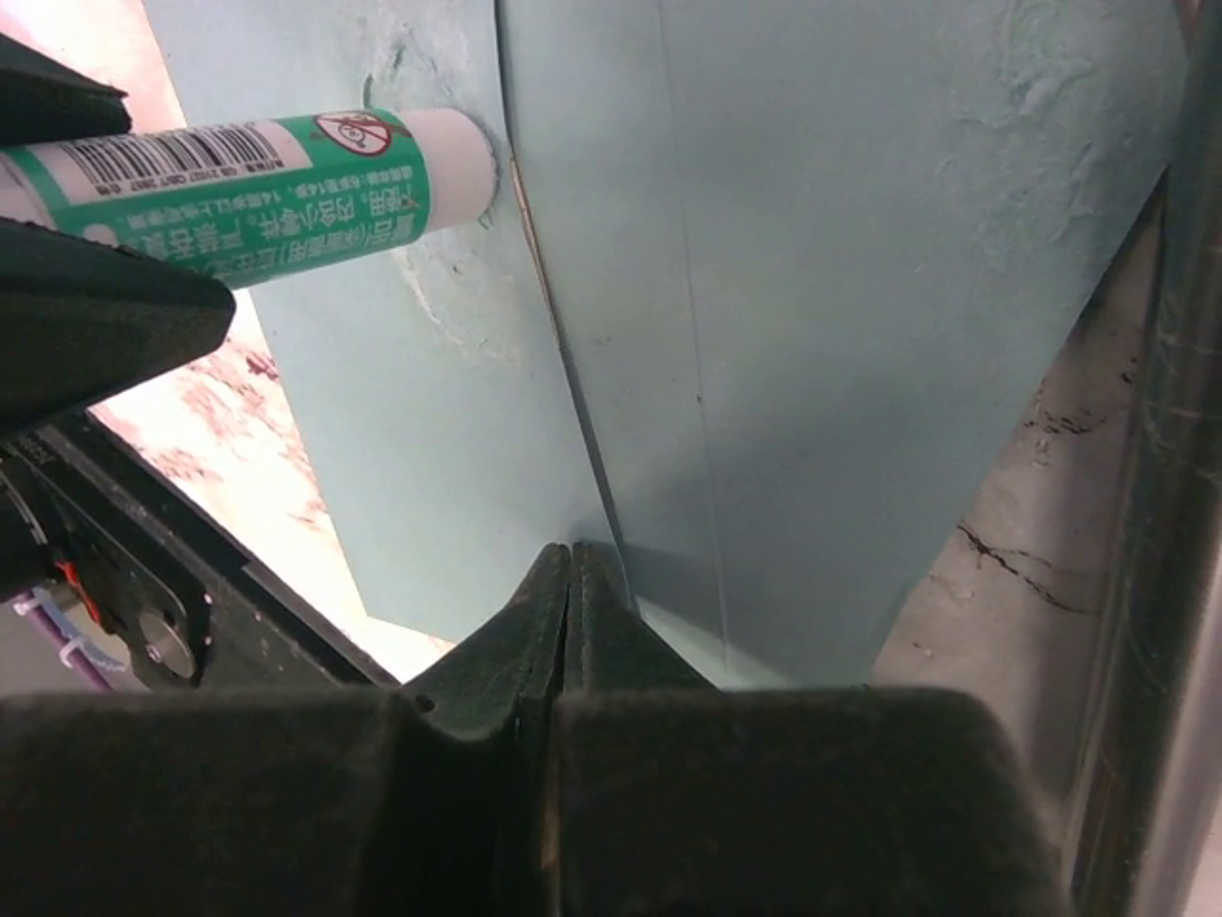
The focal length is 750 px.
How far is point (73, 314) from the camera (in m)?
0.070
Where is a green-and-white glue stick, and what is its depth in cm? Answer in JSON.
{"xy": [252, 201], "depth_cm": 8.8}
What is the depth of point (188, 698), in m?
0.034
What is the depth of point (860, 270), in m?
0.099
